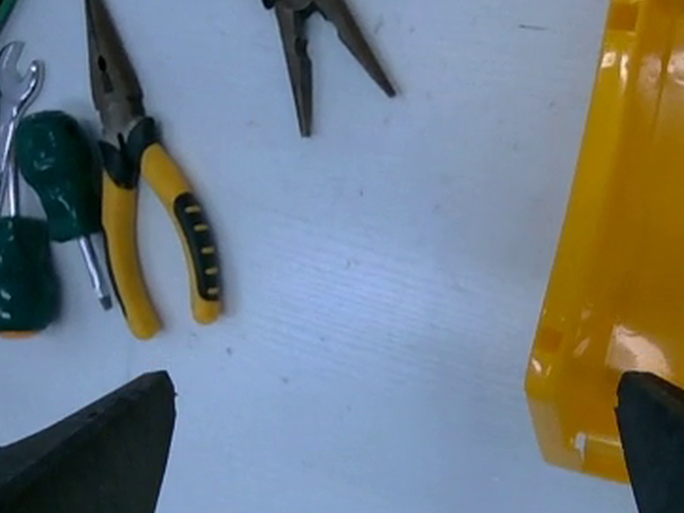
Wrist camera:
The fingertips would draw level with the loose pliers at pixel (123, 237) after a forward move of 16.4 centimetres.
With the gripper as reference, the loose pliers at pixel (123, 237) sit to the left.
